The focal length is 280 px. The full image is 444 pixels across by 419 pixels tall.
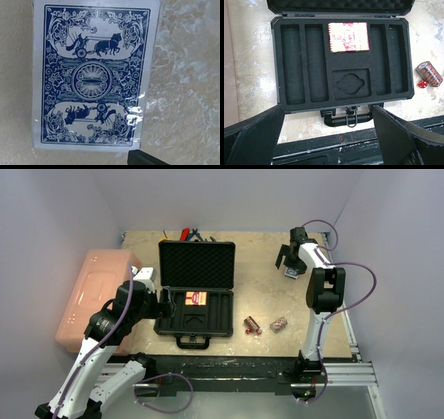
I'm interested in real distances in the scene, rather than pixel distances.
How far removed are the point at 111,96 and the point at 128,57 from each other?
0.078ft

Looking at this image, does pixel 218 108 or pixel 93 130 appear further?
pixel 218 108

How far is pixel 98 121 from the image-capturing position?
0.164 meters

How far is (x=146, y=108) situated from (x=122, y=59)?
48 millimetres

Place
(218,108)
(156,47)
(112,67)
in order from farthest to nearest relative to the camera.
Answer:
(218,108) → (156,47) → (112,67)

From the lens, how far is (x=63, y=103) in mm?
157

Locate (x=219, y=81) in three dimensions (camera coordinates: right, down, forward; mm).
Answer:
(67, -1, 193)

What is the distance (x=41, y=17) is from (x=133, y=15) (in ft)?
0.157

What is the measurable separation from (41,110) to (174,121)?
3.55 inches

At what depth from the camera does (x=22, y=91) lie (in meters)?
0.170

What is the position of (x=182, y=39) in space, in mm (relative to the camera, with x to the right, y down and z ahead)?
(42, -26, 180)

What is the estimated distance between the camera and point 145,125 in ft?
0.632

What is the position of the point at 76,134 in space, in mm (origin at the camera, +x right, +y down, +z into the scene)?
(-20, 31, 164)

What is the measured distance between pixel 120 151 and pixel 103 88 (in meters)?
0.042

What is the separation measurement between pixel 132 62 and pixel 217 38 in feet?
0.197

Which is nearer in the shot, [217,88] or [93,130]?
[93,130]

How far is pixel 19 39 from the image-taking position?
0.160 meters

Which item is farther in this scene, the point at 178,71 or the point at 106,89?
the point at 178,71

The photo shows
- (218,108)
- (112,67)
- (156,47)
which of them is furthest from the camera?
(218,108)

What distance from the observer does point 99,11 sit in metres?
0.146

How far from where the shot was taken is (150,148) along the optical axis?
0.199m

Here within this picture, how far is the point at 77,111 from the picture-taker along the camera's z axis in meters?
0.160

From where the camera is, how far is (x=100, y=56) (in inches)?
6.02
